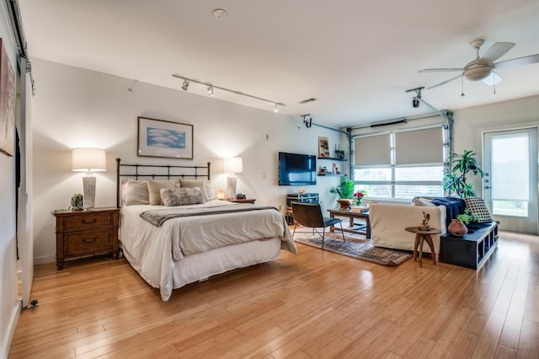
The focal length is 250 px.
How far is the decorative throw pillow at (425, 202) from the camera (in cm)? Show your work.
Endpoints: (412, 204), (436, 205)
Actual span ≈ 35.4 cm
Span in pixels = √((436 − 412)² + (205 − 204)²) = 24 px
Depth = focal length × actual span ÷ span in pixels = 250 × 35.4 ÷ 24 = 368.8 cm
